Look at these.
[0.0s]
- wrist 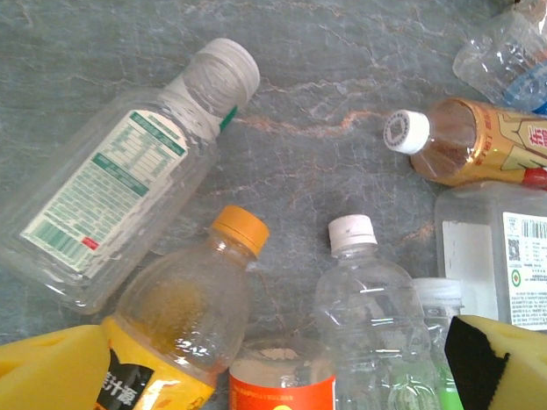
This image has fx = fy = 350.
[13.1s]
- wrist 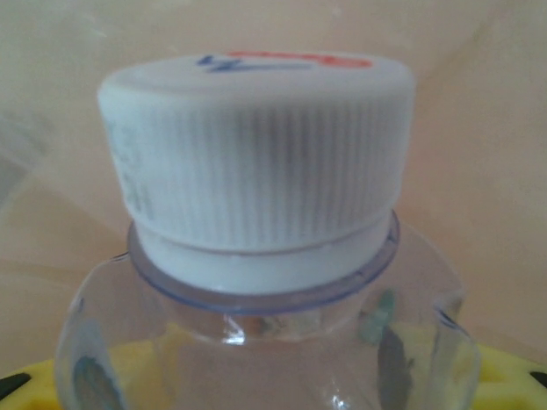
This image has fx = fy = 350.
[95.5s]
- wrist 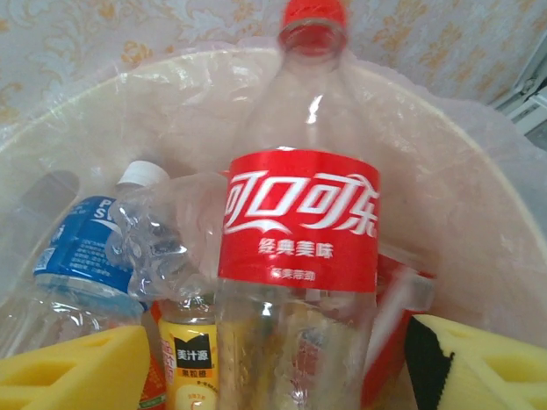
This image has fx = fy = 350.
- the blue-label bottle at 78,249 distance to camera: 6.6in
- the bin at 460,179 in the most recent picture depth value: 5.6in
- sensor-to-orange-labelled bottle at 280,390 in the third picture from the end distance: 6.3in
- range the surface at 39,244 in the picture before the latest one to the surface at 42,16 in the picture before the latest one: 5.9in
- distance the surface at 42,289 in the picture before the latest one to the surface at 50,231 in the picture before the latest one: 1.6in
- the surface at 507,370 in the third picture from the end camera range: 2.7in
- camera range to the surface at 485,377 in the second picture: 2.5in
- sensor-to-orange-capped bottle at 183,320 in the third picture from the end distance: 6.1in
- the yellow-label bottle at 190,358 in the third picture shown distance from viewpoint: 7.9in
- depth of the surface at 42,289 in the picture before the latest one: 9.2in
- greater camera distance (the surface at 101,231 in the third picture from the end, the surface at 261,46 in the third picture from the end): the surface at 261,46 in the third picture from the end
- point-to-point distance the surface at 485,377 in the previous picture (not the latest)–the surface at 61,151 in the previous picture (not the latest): 10.0in
